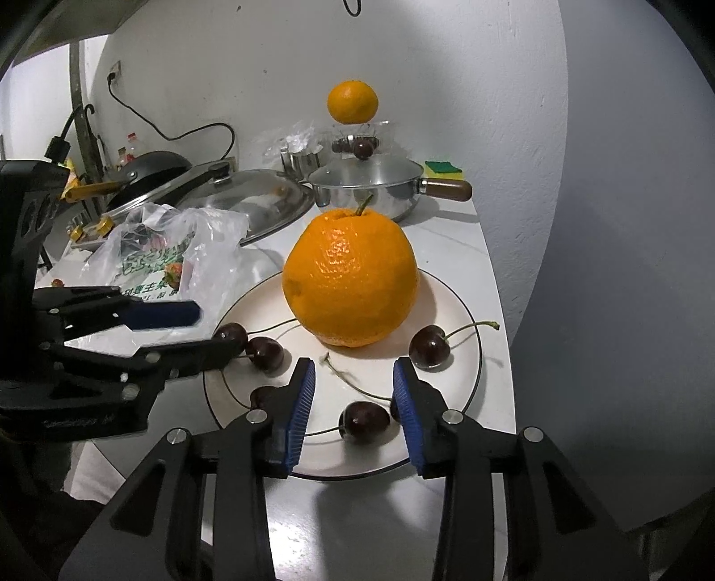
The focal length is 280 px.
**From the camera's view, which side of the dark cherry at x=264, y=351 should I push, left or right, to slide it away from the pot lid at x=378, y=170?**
right

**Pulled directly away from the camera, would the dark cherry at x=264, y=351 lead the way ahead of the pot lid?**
no

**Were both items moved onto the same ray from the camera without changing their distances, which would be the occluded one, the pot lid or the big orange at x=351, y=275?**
the pot lid

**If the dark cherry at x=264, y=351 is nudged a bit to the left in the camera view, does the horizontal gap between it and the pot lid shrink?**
no

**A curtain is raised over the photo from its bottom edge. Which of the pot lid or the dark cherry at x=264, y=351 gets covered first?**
the dark cherry

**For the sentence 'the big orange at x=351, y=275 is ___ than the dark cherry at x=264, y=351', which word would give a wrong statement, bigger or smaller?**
smaller

